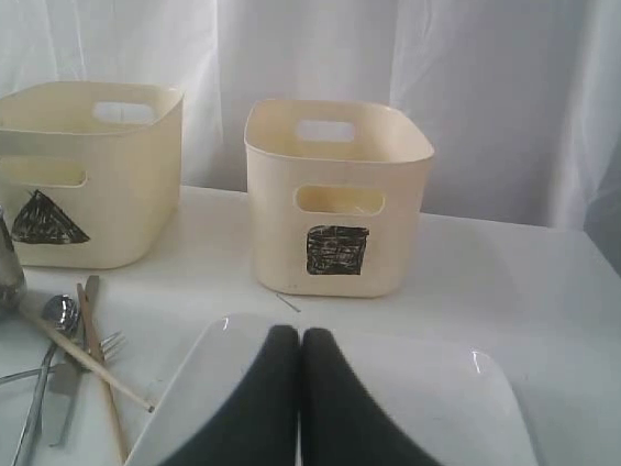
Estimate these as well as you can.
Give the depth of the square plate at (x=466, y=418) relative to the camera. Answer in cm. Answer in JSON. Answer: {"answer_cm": 40.4}
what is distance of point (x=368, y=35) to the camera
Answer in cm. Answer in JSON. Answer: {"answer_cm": 70.7}
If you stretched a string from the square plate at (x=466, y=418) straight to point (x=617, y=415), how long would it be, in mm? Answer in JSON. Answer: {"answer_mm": 118}
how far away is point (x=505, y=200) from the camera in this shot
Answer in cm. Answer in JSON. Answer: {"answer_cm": 79.4}
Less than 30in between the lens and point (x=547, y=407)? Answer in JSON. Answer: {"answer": true}
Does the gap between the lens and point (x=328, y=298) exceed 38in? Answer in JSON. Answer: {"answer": false}
